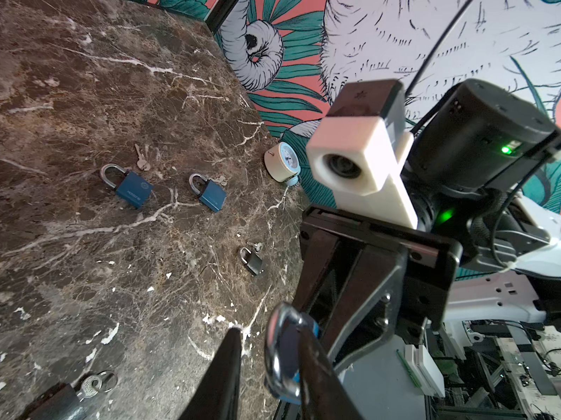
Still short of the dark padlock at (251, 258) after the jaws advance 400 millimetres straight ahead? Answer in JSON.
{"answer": false}

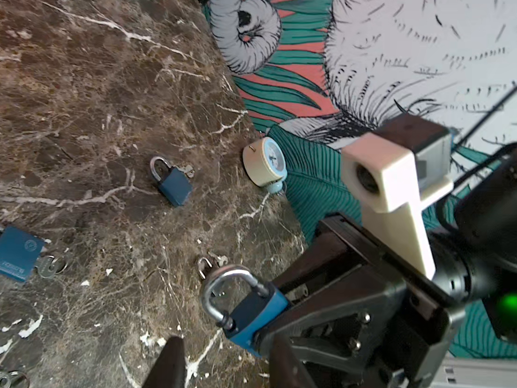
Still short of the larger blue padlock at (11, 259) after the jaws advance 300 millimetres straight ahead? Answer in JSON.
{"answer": false}

